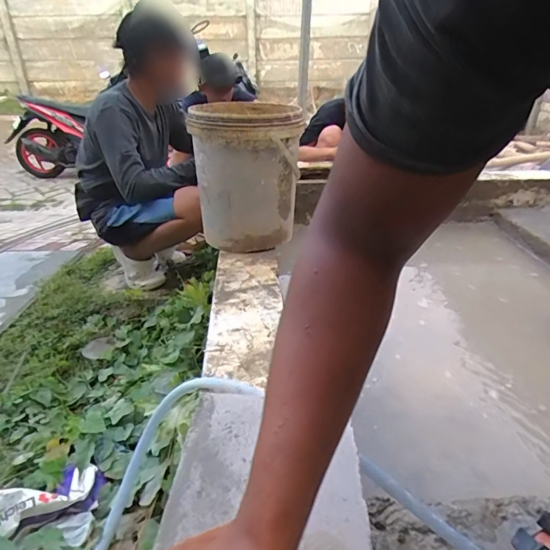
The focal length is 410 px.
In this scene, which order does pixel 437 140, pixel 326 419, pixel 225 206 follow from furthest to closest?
1. pixel 225 206
2. pixel 326 419
3. pixel 437 140

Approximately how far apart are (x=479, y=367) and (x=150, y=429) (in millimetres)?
810

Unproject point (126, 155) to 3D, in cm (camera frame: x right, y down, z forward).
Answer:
(-45.8, -36.8, 127.4)

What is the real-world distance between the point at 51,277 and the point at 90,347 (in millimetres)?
605

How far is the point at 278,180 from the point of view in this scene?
3.597 feet

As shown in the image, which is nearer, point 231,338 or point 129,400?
point 231,338

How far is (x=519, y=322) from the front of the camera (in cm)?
154.2

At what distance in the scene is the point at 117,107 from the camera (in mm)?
1248

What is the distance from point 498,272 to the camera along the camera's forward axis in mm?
1610

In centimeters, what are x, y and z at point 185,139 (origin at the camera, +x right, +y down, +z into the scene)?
(-37.2, -56.4, 171.9)

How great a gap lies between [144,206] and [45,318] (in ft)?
1.750

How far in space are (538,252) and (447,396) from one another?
0.943 meters

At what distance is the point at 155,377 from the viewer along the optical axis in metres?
1.079

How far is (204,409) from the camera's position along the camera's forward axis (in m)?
0.509

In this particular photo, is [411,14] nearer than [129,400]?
Yes

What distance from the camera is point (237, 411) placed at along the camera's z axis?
51.0 centimetres

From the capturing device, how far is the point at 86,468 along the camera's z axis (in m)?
0.864

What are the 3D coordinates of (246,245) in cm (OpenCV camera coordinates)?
(-8.0, -8.2, 115.1)

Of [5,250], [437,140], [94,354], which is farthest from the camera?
[5,250]

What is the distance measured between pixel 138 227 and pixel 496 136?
1.281m

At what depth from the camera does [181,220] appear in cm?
130.6

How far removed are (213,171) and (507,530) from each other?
93.7cm

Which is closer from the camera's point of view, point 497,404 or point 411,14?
point 411,14
